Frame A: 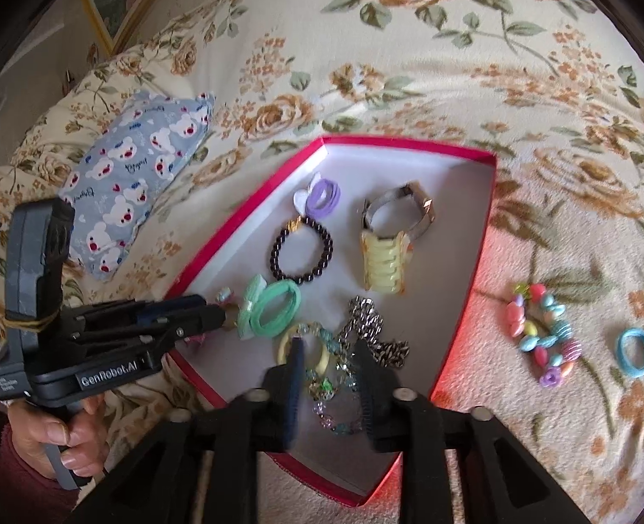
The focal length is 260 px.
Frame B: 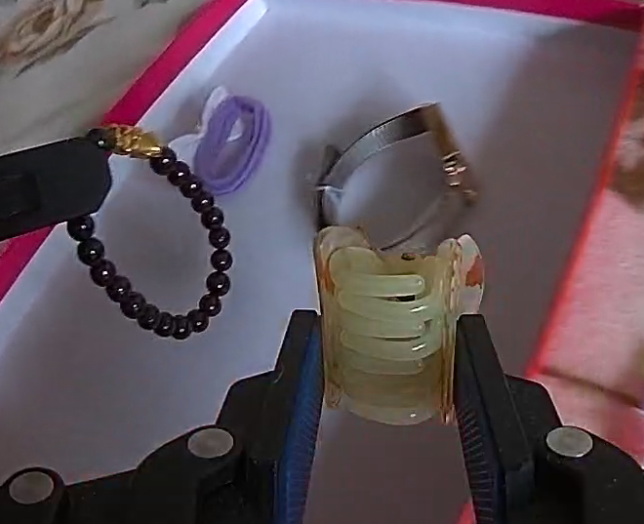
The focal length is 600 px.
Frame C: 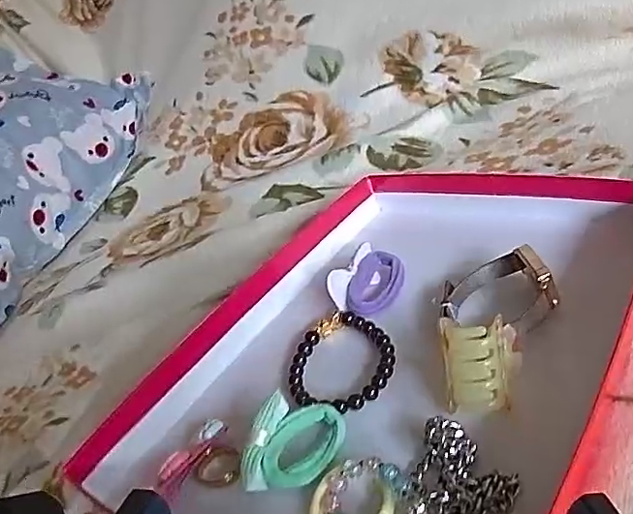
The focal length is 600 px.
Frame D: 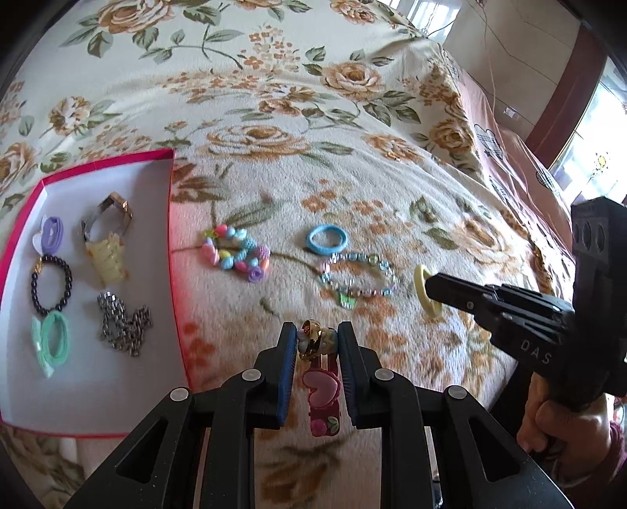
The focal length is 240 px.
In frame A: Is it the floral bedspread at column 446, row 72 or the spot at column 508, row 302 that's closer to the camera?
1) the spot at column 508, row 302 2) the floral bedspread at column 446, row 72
1)

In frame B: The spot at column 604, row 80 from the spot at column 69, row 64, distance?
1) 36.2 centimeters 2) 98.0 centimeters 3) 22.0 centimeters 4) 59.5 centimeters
1)

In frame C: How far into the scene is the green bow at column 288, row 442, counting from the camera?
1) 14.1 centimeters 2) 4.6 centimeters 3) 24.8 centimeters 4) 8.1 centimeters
3)

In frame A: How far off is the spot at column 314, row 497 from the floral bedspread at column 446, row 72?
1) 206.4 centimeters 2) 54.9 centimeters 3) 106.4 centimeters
2)

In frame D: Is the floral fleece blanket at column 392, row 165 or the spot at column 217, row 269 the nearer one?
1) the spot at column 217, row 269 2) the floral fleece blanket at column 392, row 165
1)

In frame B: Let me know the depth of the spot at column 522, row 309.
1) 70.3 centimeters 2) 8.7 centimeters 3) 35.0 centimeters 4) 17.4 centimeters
4)

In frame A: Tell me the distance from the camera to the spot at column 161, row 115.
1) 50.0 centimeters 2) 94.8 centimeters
1)

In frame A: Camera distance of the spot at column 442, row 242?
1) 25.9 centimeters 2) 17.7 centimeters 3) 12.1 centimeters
2)

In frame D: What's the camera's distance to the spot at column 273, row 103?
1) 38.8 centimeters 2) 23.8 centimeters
1)

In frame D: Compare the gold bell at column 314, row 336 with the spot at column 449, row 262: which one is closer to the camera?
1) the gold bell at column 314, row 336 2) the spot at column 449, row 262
1)

